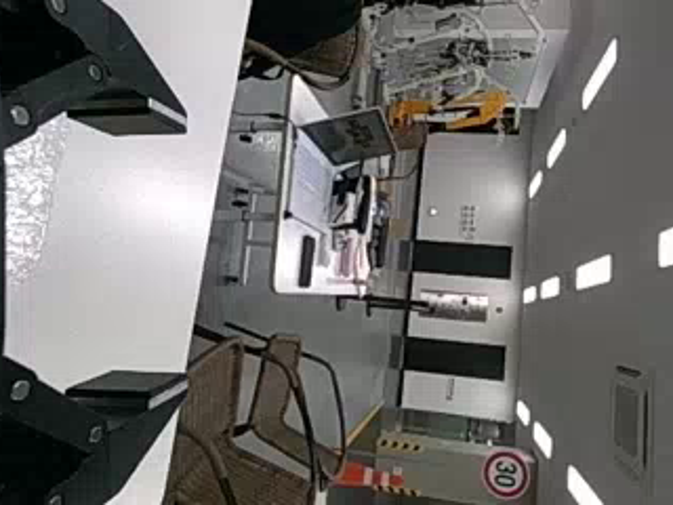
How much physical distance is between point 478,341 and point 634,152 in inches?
251.00

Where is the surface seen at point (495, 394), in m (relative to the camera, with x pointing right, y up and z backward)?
(3.401, -3.047, -9.455)

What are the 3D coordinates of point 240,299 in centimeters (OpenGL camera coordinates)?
(-52.0, -26.2, -260.4)

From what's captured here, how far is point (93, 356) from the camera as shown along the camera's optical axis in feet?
1.606

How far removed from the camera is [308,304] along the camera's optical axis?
12.369 ft

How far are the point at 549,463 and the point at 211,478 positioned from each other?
19.831ft

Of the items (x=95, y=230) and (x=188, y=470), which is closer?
(x=95, y=230)

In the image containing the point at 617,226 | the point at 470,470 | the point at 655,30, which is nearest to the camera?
the point at 655,30

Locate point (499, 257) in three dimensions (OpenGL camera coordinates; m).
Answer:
(3.530, -0.115, -9.560)

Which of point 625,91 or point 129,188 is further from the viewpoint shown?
point 625,91

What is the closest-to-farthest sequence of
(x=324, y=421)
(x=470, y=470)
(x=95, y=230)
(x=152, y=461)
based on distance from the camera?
(x=95, y=230), (x=152, y=461), (x=324, y=421), (x=470, y=470)

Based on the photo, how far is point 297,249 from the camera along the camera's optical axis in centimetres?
133.8

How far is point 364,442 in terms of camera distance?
6907mm

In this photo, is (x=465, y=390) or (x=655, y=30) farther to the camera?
(x=465, y=390)

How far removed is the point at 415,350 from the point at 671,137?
24.488 ft

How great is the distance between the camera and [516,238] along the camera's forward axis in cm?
945.8

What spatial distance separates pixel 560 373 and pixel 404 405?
4600 mm

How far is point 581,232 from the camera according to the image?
18.021 feet

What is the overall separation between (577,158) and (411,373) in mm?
5898

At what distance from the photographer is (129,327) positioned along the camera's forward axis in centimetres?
53.5

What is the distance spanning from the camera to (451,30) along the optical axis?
14.798ft

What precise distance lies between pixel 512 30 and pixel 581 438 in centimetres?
506.5

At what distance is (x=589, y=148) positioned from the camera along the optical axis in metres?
5.413
